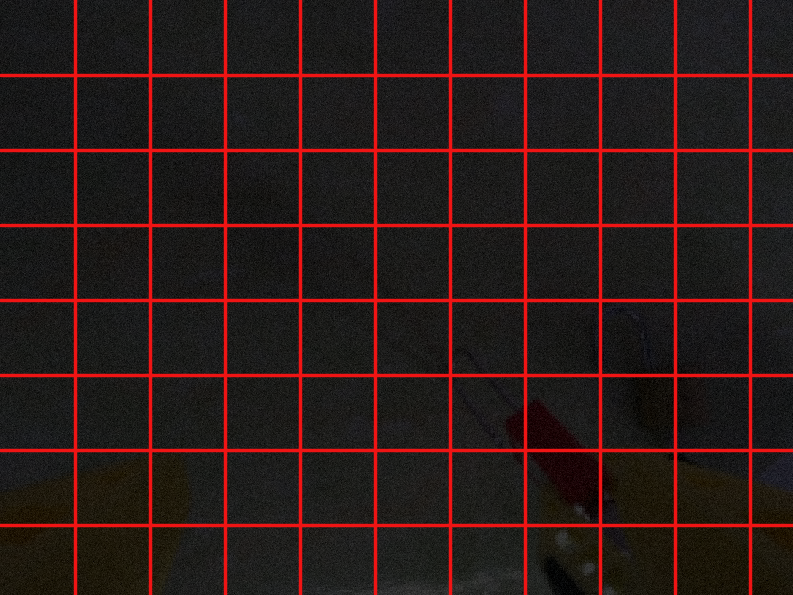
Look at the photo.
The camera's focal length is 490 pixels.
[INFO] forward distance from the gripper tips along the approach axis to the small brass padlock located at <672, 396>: 17.2 centimeters
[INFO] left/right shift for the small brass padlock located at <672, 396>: right: 17.0 centimeters
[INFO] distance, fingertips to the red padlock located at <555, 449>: 13.5 centimeters
